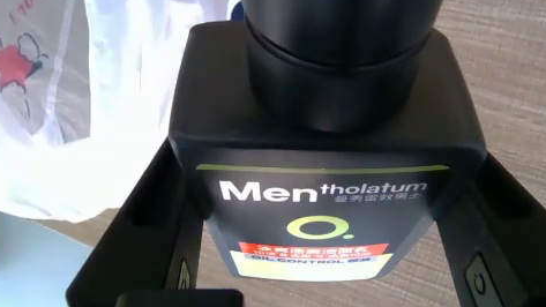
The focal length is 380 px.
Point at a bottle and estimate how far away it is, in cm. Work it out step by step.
Pixel: (324, 135)
Endpoints: (174, 107), (466, 89)
Size in the image = sqrt((466 - 174)^2 + (107 - 89)^2) = 293 px
Real size: about 6.6 cm
Distance from the camera = focal length * real size / size in the image = 380 * 6.6 / 293 = 8.6 cm
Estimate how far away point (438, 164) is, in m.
0.082
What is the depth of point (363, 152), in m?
0.079
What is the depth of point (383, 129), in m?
0.080
